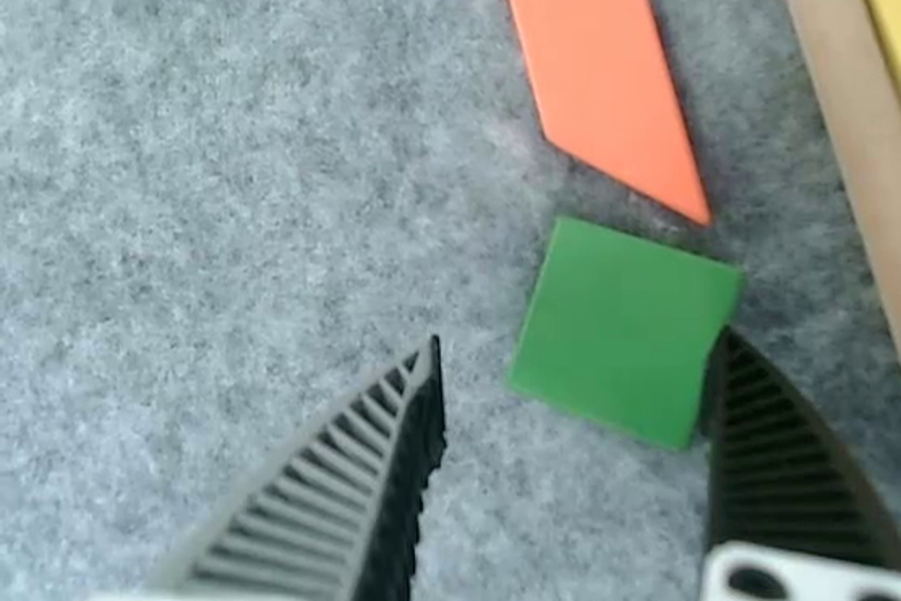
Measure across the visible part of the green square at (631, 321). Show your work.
Real size ≈ 3.5 cm
Endpoints: (600, 423), (655, 244)
Size in the image = √((655 − 600)² + (423 − 244)²) = 187 px
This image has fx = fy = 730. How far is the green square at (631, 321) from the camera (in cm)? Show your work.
Depth = focal length × real size ÷ size in the image = 730 × 3.5 ÷ 187 = 13.7 cm
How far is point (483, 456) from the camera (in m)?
0.151
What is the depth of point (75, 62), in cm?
18.0
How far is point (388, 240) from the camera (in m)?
0.158
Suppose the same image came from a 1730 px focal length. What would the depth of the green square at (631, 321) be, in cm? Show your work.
Depth = focal length × real size ÷ size in the image = 1730 × 3.5 ÷ 187 = 32.4 cm
